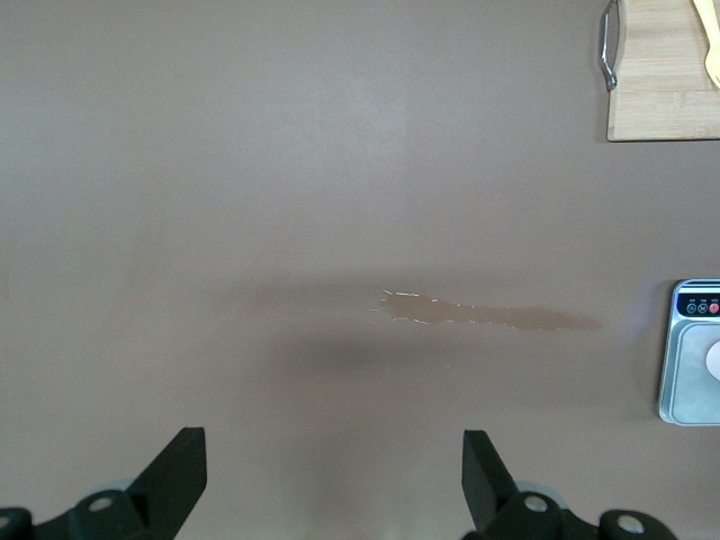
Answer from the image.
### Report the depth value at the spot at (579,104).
533 mm

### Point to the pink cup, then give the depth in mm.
can't see any pink cup

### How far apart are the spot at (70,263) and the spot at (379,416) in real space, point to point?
471 mm

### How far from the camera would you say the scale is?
569 mm

